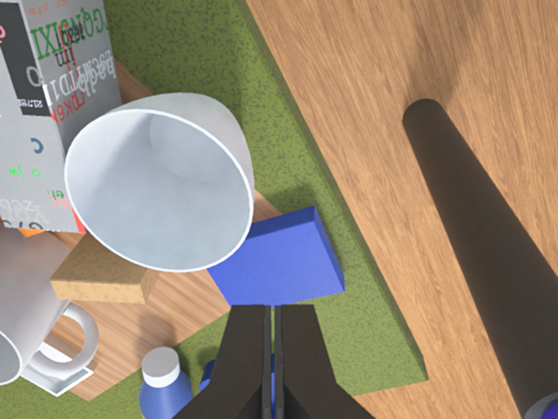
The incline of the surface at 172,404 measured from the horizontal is 42 deg.
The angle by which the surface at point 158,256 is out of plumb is 5 deg.
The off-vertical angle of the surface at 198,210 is 15 deg.
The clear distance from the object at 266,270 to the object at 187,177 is 4 cm.
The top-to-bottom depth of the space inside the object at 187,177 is 7 cm.
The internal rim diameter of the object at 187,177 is 9 cm.
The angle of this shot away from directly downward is 34 deg.
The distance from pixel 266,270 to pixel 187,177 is 8 cm.
